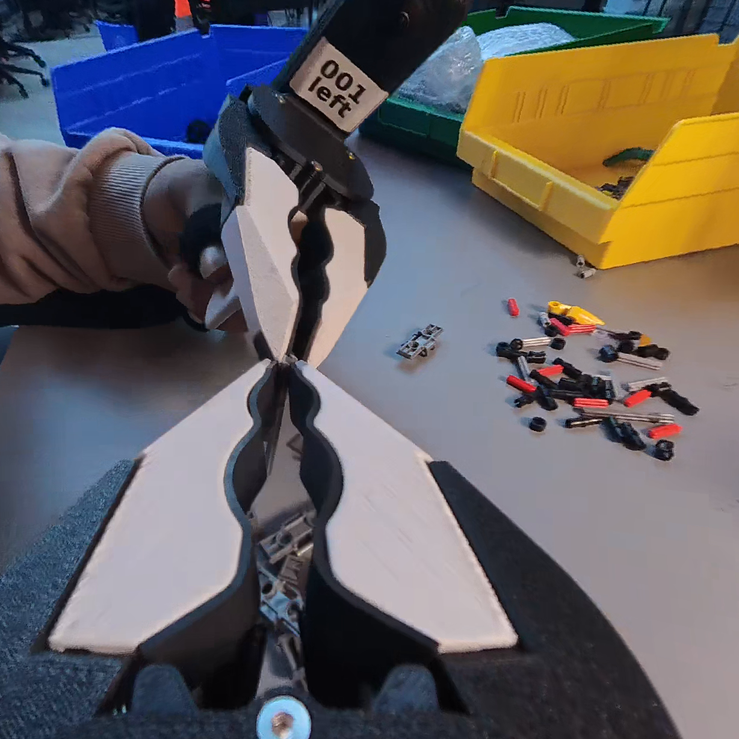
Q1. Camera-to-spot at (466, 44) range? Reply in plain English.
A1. It's about 51.0 centimeters away.

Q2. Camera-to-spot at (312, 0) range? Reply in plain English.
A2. It's about 232.5 centimeters away.

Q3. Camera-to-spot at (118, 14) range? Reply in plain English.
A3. It's about 323.7 centimeters away.

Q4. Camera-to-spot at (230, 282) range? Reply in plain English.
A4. It's about 19.6 centimeters away.

